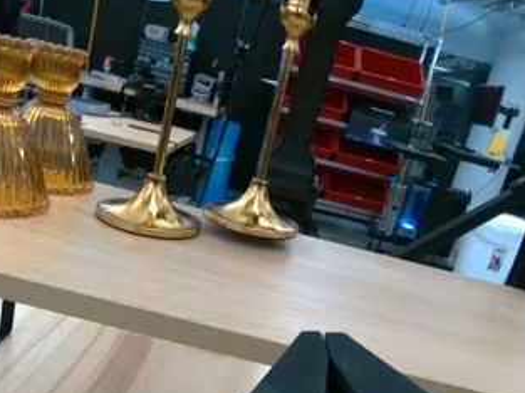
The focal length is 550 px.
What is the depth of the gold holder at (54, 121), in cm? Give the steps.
Physical span ≈ 9.4 cm
Edges: (52, 44), (60, 194)
Apparent span = √((60 - 52)² + (194 - 44)²) = 150 px
Distance = focal length × physical span / apparent span = 550 × 9.4 / 150 = 34.5 cm
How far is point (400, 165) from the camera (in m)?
4.300
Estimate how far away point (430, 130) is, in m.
3.999
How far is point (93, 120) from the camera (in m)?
2.258
